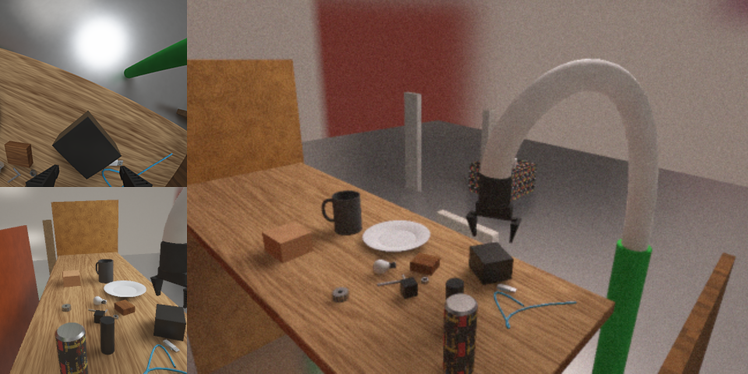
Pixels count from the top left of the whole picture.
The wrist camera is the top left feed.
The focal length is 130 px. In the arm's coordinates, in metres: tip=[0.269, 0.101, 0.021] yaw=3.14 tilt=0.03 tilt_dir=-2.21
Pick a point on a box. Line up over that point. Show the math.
Box: pixel (86, 145)
Going straight down, the gripper lands at: (89, 155)
Offset right in the image ~ -0.004 m
Offset up in the image ~ 0.018 m
Image right, in the arm's axes = (cos(yaw), sin(yaw)) = (cos(3.14), sin(3.14)) = (-1.000, 0.002)
Image up, in the arm's axes = (-sin(yaw), cos(yaw)) = (-0.002, -1.000)
Move = offset right * image right + offset up * image up = -0.004 * (-1.000, 0.002) + 0.018 * (-0.002, -1.000) = (0.004, -0.018) m
Target = tip + move = (0.269, 0.101) + (0.004, -0.018) = (0.273, 0.083) m
Length of the move = sqrt(0.004**2 + (-0.018)**2) = 0.018 m
Already lined up (within 0.02 m)? 0.018 < 0.02, so yes
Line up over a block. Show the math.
Block: pixel (19, 153)
Going straight down, the gripper lands at: (89, 155)
Offset right in the image ~ -0.145 m
Offset up in the image ~ -0.024 m
Image right, in the arm's axes = (cos(yaw), sin(yaw)) = (cos(3.14), sin(3.14)) = (-1.000, 0.002)
Image up, in the arm's axes = (-sin(yaw), cos(yaw)) = (-0.002, -1.000)
Move = offset right * image right + offset up * image up = -0.145 * (-1.000, 0.002) + (-0.024) * (-0.002, -1.000) = (0.145, 0.024) m
Target = tip + move = (0.269, 0.101) + (0.145, 0.024) = (0.414, 0.125) m
Length of the move = sqrt(0.145**2 + 0.024**2) = 0.147 m
Already lined up (within 0.02 m)? 0.147 >= 0.02, so no
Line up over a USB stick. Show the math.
USB stick: pixel (116, 163)
Going straight down, the gripper lands at: (89, 155)
Offset right in the image ~ 0.059 m
Offset up in the image ~ -0.047 m
Image right, in the arm's axes = (cos(yaw), sin(yaw)) = (cos(3.14), sin(3.14)) = (-1.000, 0.002)
Image up, in the arm's axes = (-sin(yaw), cos(yaw)) = (-0.002, -1.000)
Move = offset right * image right + offset up * image up = 0.059 * (-1.000, 0.002) + (-0.047) * (-0.002, -1.000) = (-0.059, 0.047) m
Target = tip + move = (0.269, 0.101) + (-0.059, 0.047) = (0.210, 0.148) m
Length of the move = sqrt((-0.059)**2 + 0.047**2) = 0.075 m
Already lined up (within 0.02 m)? 0.075 >= 0.02, so no
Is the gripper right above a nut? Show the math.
Nut: pixel (34, 172)
Going straight down, the gripper lands at: (89, 155)
Offset right in the image ~ -0.126 m
Offset up in the image ~ -0.081 m
Image right, in the arm's axes = (cos(yaw), sin(yaw)) = (cos(3.14), sin(3.14)) = (-1.000, 0.002)
Image up, in the arm's axes = (-sin(yaw), cos(yaw)) = (-0.002, -1.000)
Move = offset right * image right + offset up * image up = -0.126 * (-1.000, 0.002) + (-0.081) * (-0.002, -1.000) = (0.126, 0.081) m
Target = tip + move = (0.269, 0.101) + (0.126, 0.081) = (0.395, 0.182) m
Length of the move = sqrt(0.126**2 + 0.081**2) = 0.150 m
Lined up (within 0.02 m)? 0.150 >= 0.02, so no
